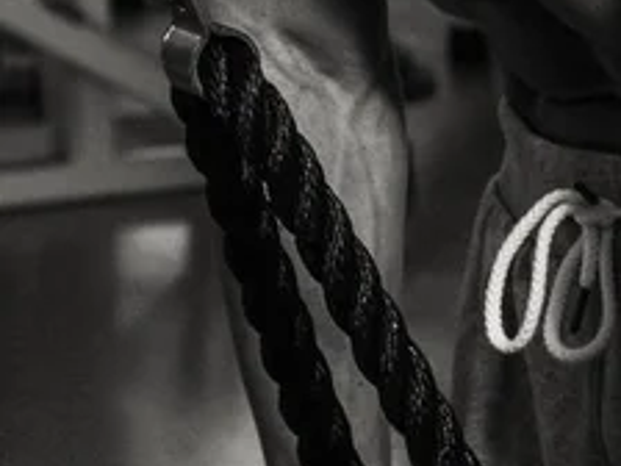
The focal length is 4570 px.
the drawstring knot @ <566, 273> width estimate (m) ... 0.06
